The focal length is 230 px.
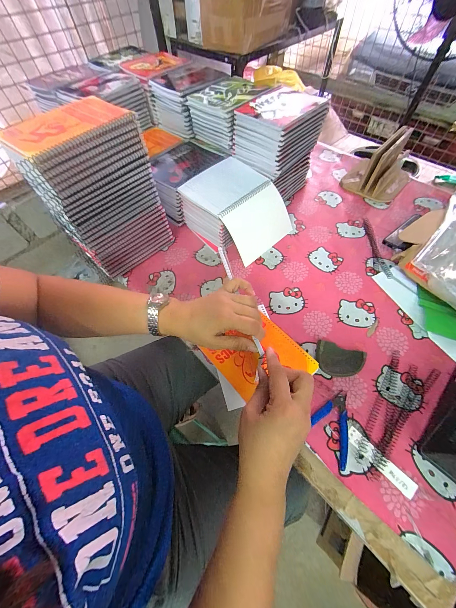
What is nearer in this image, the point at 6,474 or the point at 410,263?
the point at 6,474

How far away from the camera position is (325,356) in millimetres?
465

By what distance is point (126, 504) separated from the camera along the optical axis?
0.682ft

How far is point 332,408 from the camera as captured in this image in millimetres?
423

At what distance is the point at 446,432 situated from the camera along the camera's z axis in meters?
0.356

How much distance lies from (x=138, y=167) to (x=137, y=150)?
3.1cm

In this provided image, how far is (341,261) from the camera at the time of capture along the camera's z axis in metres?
0.598

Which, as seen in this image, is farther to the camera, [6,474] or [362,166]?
[362,166]

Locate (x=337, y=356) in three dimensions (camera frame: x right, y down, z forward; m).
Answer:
(0.217, 0.104, 0.459)

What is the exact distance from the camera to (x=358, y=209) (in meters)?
0.693

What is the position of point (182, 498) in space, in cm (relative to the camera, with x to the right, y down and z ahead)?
(-7.4, 31.5, 37.6)

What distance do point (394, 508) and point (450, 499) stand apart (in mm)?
86

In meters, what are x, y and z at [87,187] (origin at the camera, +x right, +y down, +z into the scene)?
(-0.261, -0.217, 0.431)

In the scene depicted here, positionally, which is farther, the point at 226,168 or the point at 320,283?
the point at 226,168

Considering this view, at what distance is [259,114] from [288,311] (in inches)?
19.01

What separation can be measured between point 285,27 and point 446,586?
1.810 metres

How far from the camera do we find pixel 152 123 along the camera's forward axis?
78.6 cm

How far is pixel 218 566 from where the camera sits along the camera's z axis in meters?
0.212

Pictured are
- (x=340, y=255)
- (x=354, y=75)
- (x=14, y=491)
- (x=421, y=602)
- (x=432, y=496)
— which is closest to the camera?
(x=14, y=491)

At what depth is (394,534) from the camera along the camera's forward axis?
0.335 metres

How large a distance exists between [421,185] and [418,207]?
0.097 metres

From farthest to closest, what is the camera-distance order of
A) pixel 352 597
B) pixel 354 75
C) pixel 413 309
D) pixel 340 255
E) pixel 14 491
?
1. pixel 354 75
2. pixel 352 597
3. pixel 340 255
4. pixel 413 309
5. pixel 14 491

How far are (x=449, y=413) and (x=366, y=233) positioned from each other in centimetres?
46.0
